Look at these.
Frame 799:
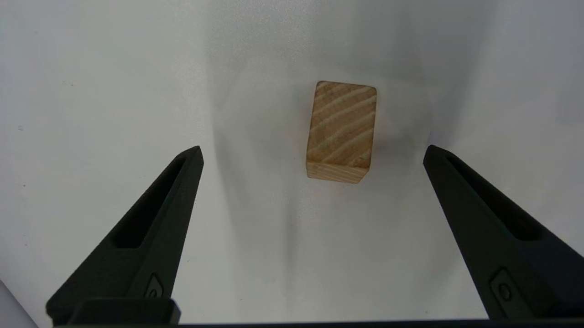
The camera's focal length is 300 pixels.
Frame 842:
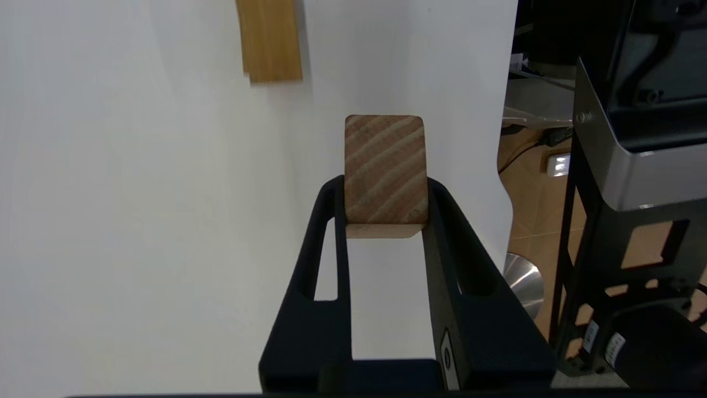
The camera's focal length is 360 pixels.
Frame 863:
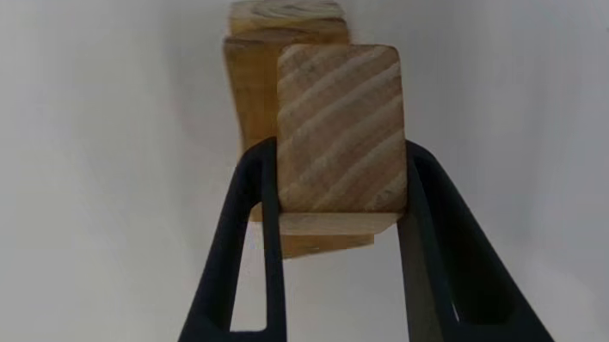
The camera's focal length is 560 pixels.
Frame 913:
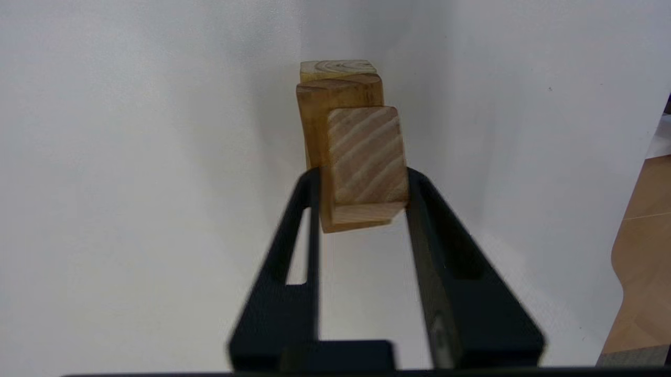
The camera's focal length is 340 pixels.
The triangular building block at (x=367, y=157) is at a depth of 10.4 centimeters.
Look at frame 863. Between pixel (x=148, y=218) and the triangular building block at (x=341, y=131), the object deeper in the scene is pixel (x=148, y=218).
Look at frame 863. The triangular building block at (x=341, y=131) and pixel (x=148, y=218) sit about 10.6 centimeters from each other.
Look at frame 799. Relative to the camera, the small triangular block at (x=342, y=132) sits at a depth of 11.7 centimeters.
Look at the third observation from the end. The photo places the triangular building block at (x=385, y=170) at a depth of 10.6 centimeters.
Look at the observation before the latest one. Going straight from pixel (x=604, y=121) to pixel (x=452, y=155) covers 5.2 centimeters.
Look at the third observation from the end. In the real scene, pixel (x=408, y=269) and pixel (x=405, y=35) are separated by 20.0 centimeters, point to point.
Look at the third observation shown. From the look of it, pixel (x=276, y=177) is 10.8 centimeters from the camera.
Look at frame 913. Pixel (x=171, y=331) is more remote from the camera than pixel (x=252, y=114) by 7.3 centimeters.
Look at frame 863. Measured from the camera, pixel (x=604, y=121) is 18.7 centimeters away.
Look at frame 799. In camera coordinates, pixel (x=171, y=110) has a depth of 14.1 centimeters.
